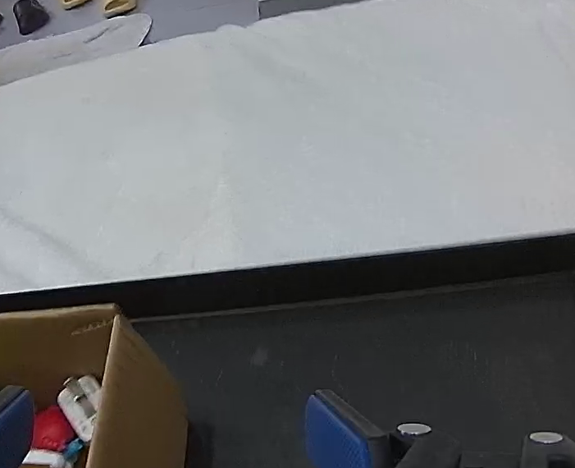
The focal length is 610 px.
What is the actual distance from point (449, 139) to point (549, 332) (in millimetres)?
169

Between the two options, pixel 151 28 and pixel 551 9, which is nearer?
pixel 551 9

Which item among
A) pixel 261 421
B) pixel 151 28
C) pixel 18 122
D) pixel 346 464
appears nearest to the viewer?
pixel 346 464

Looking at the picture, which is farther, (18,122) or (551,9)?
(18,122)

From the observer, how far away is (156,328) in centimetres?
34.9

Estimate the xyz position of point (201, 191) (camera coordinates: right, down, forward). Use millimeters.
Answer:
(-62, -31, 439)

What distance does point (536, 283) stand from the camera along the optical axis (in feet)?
1.043

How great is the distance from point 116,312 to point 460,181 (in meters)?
0.249

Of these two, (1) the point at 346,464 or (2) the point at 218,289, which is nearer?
(1) the point at 346,464

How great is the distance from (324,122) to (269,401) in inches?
9.26

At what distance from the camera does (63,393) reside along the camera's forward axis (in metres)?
0.264

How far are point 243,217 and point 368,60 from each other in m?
0.193

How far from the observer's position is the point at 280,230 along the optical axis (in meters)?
0.398

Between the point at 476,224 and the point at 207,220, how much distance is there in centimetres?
18.1

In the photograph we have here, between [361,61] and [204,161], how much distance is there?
0.163 metres

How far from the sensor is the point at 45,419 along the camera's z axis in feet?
0.917

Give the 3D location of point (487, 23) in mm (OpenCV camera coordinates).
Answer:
(187, -188, 511)

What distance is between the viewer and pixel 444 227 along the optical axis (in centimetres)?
36.9

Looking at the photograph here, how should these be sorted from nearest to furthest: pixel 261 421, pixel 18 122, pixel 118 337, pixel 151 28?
1. pixel 118 337
2. pixel 261 421
3. pixel 18 122
4. pixel 151 28

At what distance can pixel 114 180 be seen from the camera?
47.1 centimetres

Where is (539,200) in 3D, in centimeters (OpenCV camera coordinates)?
(16.2, -2.2, 36.6)

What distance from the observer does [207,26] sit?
63.37 inches

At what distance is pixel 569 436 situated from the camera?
26.0 cm
